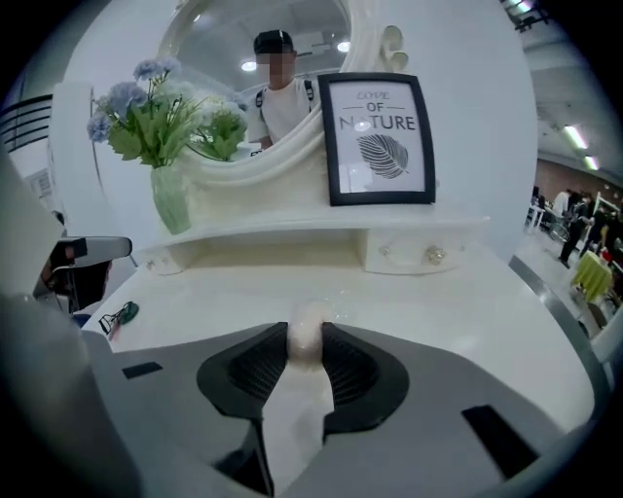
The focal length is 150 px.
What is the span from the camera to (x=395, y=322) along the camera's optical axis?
0.435 feet

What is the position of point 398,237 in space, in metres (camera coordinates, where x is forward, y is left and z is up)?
(0.165, -0.110, 0.017)

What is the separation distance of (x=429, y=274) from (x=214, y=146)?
521 mm

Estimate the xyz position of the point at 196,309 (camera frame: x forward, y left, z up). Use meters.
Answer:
(0.181, 0.170, -0.088)

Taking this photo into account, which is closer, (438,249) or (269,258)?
(438,249)

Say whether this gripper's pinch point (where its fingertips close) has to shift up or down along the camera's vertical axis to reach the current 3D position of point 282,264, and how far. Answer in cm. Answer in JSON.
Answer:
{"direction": "up", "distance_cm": 3.0}

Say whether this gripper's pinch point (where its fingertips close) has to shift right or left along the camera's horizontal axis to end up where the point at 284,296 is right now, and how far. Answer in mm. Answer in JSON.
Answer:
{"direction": "left", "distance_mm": 26}

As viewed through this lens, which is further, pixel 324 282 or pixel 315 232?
pixel 315 232

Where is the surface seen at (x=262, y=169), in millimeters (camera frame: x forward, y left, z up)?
(239, 85, 147)

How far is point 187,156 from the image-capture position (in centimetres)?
22.8

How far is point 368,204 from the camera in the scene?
0.616 ft

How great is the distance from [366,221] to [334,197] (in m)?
0.061

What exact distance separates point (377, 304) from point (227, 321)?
184 mm

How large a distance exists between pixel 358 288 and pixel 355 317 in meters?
0.045

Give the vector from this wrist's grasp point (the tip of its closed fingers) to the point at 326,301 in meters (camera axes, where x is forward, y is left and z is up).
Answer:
(0.068, -0.028, -0.008)

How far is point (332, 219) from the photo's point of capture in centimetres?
16.8

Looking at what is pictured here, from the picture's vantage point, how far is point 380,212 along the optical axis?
168 millimetres

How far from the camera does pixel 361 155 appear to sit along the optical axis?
17.0cm

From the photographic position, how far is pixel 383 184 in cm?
17.6

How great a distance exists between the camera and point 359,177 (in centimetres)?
17.9

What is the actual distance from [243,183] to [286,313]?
0.799ft

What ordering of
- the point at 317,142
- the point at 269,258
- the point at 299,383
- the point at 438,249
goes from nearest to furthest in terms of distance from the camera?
the point at 299,383
the point at 438,249
the point at 317,142
the point at 269,258

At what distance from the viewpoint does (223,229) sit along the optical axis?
19.8 cm

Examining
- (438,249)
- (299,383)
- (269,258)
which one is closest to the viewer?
(299,383)

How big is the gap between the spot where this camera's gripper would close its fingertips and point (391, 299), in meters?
0.118

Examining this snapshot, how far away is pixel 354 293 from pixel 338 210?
0.356 feet

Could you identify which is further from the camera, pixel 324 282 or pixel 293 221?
pixel 324 282
